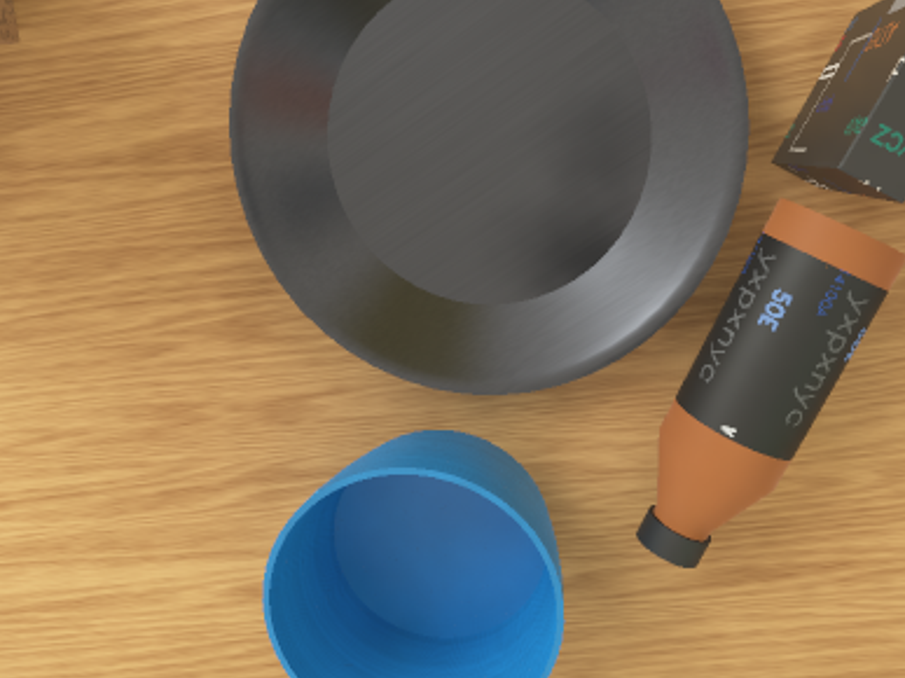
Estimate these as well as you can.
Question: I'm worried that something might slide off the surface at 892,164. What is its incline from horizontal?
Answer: 0°

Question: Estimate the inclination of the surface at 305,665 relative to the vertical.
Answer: 4°

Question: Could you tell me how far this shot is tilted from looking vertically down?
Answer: 14°

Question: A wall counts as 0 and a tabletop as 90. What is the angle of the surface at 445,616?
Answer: 90°

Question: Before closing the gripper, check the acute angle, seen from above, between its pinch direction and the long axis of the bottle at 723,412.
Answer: 67°

